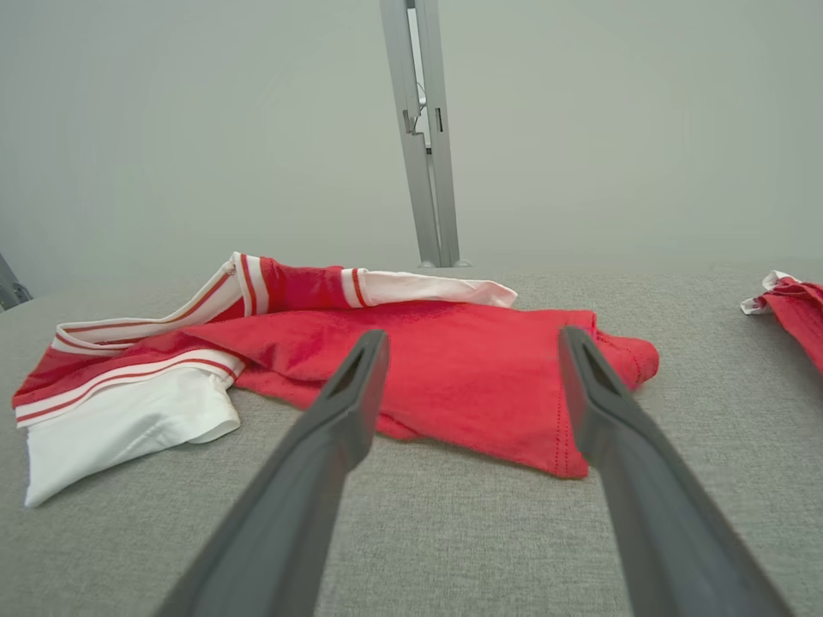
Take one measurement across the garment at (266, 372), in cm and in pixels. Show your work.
Actual size ≈ 44.0 cm
Endpoints: (23, 385), (655, 352)
Size in the image = √((655 - 23)² + (385 - 352)²) = 633 px
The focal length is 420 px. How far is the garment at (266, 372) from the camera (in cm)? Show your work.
Depth = focal length · actual size / size in the image = 420 · 44.0 / 633 = 29.2 cm
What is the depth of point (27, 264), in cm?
93.4
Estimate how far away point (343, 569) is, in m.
0.199
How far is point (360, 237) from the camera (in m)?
0.794
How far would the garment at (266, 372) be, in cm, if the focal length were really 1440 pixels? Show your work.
Depth = focal length · actual size / size in the image = 1440 · 44.0 / 633 = 100.1 cm
